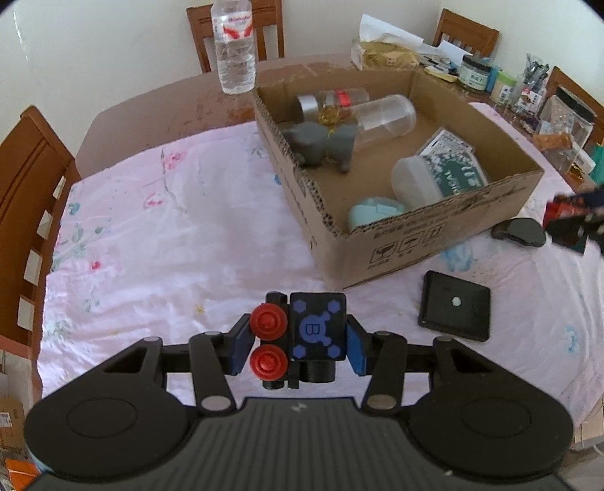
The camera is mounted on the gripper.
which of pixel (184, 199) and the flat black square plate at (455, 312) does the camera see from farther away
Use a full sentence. In terms of distance to the camera, between pixel (184, 199) and the flat black square plate at (455, 312) the larger belongs to pixel (184, 199).
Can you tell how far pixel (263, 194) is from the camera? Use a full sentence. The distance between the camera and pixel (263, 194) comes out to 278 millimetres.
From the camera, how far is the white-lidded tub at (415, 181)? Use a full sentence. From where the picture was taken, the white-lidded tub at (415, 181) is about 206 millimetres away.
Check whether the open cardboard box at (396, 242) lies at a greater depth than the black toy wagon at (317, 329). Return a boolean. true
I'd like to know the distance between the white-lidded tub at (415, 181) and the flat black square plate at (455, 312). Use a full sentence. A straight line from the white-lidded tub at (415, 181) to the flat black square plate at (455, 312) would be 110 millimetres long.
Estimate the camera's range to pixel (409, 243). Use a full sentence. Seen from the camera, pixel (409, 243) lies at a depth of 193 millimetres.
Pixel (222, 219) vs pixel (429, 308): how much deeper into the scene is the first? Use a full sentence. Taking pixel (429, 308) as the reference, pixel (222, 219) is farther away by 58 millimetres.
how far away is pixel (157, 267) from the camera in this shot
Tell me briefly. Pixel (157, 267) has a depth from the camera of 231 millimetres.
